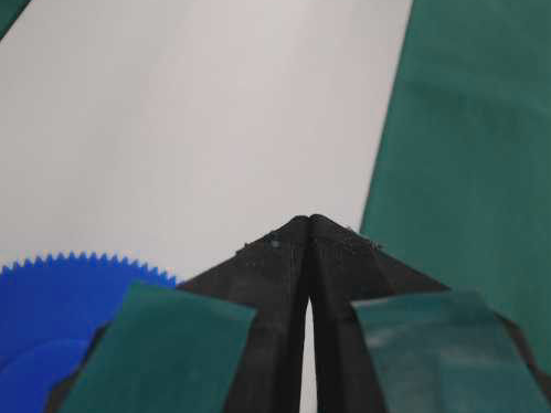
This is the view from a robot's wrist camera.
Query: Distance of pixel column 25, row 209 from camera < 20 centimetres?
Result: No
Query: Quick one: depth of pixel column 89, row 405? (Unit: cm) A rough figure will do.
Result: I'd estimate 7 centimetres.
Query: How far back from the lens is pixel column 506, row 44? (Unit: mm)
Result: Roughly 409 millimetres.
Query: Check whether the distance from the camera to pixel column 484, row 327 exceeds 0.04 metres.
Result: Yes
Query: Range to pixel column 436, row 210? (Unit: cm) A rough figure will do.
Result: About 33 centimetres.
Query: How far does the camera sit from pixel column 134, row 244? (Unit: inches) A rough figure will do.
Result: Maybe 11 inches.
